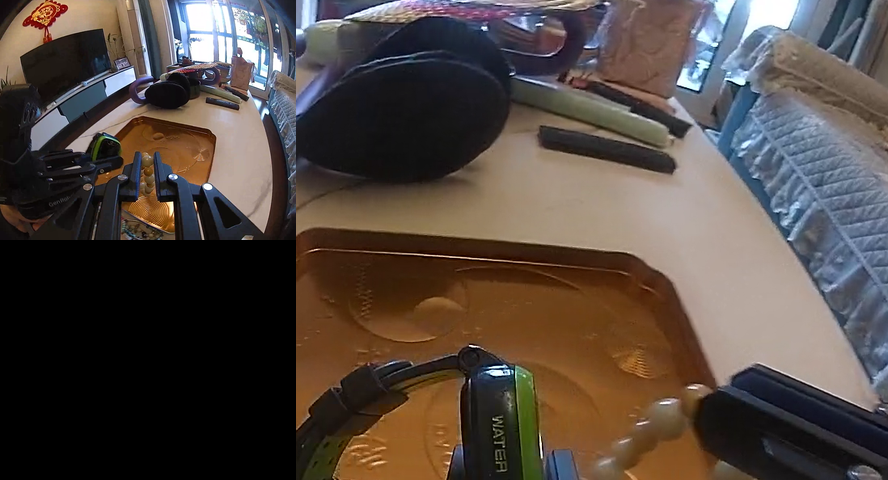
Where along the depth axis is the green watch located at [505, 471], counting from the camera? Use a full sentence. Relative to the camera, the green watch located at [505, 471] sits at a depth of 8 centimeters.
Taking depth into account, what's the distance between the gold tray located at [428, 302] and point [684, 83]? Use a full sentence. The gold tray located at [428, 302] and point [684, 83] are 227 centimeters apart.
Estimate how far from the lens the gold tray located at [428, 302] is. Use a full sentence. The camera is separated from the gold tray located at [428, 302] by 27 centimeters.
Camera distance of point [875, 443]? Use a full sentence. The scene depth at point [875, 443] is 11 centimeters.
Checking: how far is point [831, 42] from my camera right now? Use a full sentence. Point [831, 42] sits 197 centimeters from the camera.
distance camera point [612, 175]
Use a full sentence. The distance from the camera to point [612, 175] is 49 centimeters.
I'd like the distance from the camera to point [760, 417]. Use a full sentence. Relative to the camera, point [760, 417] sits at a depth of 11 centimeters.
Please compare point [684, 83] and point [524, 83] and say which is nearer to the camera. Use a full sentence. Depth-wise, of point [684, 83] and point [524, 83], the nearer is point [524, 83].
